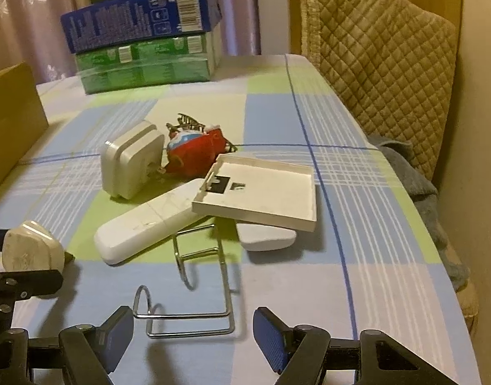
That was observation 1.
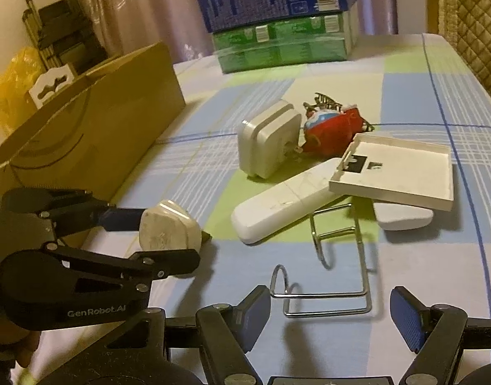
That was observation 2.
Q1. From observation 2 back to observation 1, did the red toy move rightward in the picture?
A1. no

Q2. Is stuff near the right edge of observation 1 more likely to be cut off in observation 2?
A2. yes

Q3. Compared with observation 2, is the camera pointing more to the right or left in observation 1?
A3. right

